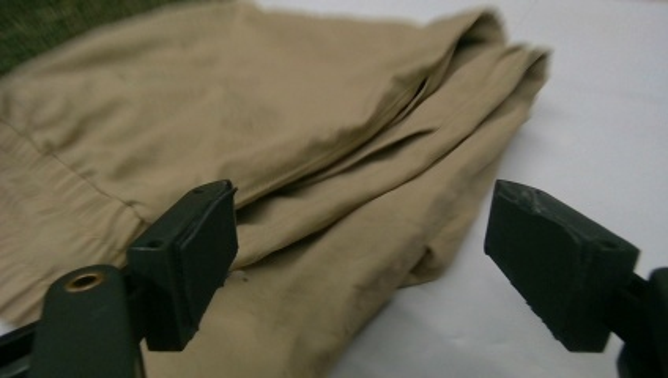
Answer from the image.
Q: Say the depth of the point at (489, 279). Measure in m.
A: 0.139 m.
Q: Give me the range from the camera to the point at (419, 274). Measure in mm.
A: 134 mm.
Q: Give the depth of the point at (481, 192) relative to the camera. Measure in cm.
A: 16.2 cm.
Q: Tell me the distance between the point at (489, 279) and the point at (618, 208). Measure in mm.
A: 74 mm.
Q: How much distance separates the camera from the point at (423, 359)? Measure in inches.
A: 4.8 in.
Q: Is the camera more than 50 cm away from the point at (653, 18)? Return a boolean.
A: False
